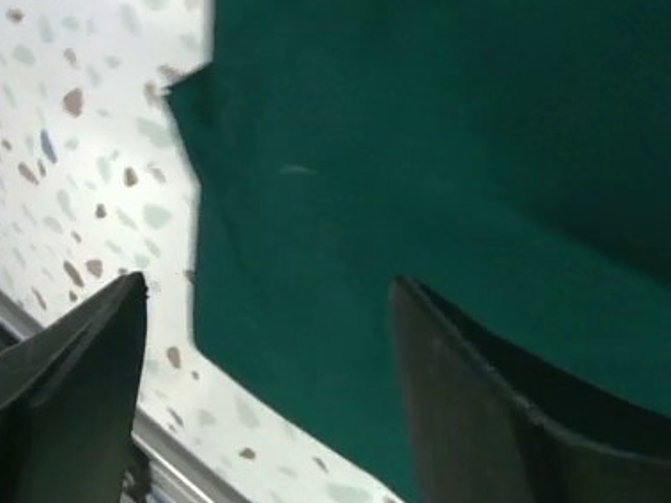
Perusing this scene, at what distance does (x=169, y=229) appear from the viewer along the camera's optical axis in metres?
0.349

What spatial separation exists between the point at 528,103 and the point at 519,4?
0.025m

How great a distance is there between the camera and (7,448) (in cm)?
6.9

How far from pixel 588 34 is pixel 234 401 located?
29.6cm

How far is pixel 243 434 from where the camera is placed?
16.27 inches

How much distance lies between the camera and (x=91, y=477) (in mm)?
100

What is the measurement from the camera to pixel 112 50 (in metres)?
0.301

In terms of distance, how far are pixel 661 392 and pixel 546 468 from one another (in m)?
0.138

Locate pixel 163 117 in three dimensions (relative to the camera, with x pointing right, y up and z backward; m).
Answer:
(-0.077, 0.060, -0.303)

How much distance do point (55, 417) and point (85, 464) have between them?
17 mm

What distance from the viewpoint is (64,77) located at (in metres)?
0.335

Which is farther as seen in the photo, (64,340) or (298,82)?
(298,82)

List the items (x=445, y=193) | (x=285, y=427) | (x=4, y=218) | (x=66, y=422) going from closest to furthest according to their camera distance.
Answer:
(x=66, y=422) → (x=445, y=193) → (x=285, y=427) → (x=4, y=218)

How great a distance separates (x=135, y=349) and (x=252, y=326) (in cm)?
13.4

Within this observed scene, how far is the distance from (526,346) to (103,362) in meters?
0.130

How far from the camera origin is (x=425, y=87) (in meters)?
0.187

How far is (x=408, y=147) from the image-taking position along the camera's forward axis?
19.5 centimetres

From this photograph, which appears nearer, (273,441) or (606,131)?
(606,131)

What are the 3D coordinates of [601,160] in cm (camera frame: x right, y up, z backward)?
(6.4, 2.3, -17.5)

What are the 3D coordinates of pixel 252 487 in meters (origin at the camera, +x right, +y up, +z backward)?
(-0.053, -0.148, -0.444)

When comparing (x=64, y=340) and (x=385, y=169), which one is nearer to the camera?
(x=64, y=340)

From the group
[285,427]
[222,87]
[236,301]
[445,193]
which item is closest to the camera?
[445,193]

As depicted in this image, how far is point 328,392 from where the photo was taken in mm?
253
